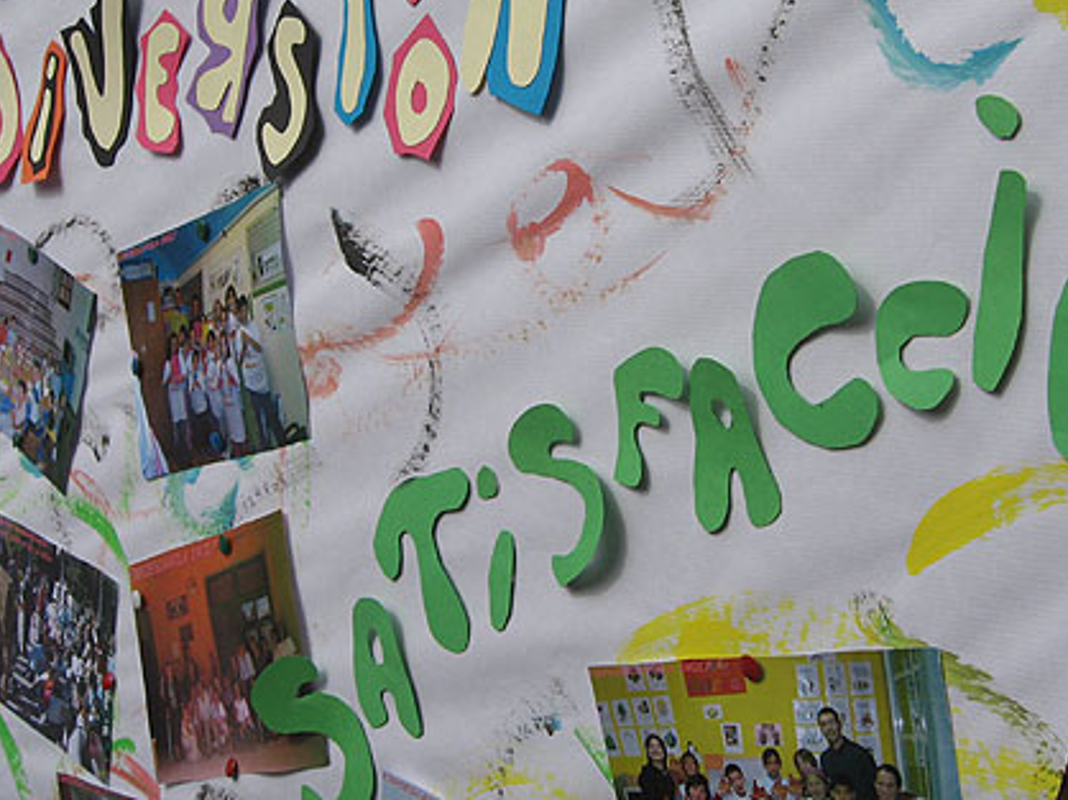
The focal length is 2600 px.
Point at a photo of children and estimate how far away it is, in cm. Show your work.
Pixel: (215, 338)
Edges: (213, 461), (218, 208)
Size in pixels = sqrt((218 - 213)**2 + (461 - 208)**2) = 253 px
Actual size ~ 20.4 cm
Distance = focal length * actual size / size in pixels = 2600 * 20.4 / 253 = 209.6 cm
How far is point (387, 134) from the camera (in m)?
1.922
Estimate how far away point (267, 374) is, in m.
2.040
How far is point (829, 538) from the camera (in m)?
1.610
